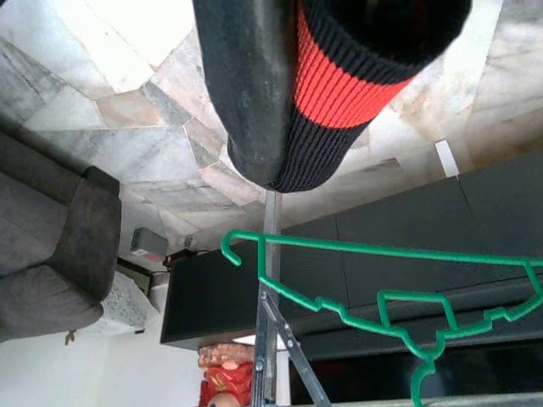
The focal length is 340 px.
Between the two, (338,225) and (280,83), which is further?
(338,225)

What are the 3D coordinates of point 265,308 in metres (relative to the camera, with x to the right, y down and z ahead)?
(-0.010, 0.129, 0.446)

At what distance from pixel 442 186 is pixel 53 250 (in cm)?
112.9

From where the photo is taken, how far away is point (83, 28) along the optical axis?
0.791 meters

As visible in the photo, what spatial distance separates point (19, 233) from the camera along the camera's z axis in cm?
91.0

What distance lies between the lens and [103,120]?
1022mm

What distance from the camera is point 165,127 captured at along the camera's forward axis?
1.050 m

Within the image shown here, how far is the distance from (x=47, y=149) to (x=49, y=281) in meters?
0.454

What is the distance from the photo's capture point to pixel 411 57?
67 millimetres

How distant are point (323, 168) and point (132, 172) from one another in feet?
4.187

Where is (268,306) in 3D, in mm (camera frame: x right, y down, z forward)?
(-5, 125, 440)

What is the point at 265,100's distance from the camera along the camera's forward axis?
7.5cm

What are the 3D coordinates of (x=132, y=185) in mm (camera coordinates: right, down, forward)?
(-539, -98, 1303)

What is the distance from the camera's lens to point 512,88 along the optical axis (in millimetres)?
950

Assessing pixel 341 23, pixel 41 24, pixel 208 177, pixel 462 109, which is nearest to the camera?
pixel 341 23

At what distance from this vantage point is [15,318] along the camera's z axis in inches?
39.38

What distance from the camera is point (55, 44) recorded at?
0.822m

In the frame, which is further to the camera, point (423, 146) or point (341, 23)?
point (423, 146)

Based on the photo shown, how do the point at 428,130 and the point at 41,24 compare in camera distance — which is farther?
the point at 428,130

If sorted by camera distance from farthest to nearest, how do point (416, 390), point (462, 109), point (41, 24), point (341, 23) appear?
1. point (462, 109)
2. point (41, 24)
3. point (416, 390)
4. point (341, 23)

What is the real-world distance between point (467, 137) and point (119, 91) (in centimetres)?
108.6

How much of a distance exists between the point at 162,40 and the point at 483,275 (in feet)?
3.135

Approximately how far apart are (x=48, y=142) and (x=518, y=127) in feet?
4.978
